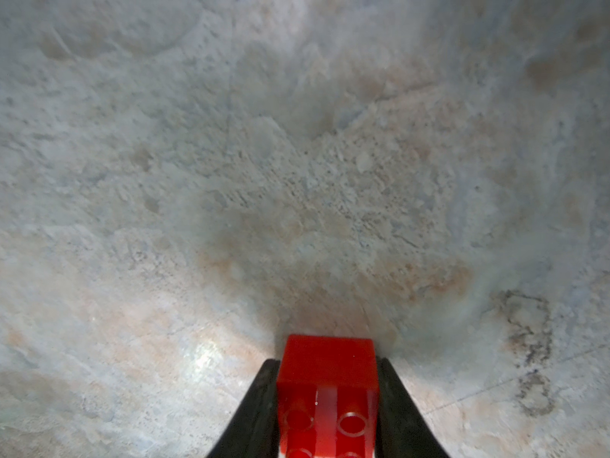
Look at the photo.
Depth of the red brick near (328, 392) from the viewer, in inches? Answer: About 3.0 inches.
What depth would a depth sensor at the camera report for the tabletop near (306, 178), in inches? Answer: About 3.1 inches from the camera.
is point (381, 105) further away than 1 inch from cam
Yes or no? Answer: yes
What distance is point (275, 283) from the camera at, in inches? Answer: I'd say 3.6 inches.
Work out how far point (558, 57) is from the camera's viewpoint. Report lengths in inches. Answer: Close to 2.4 inches.
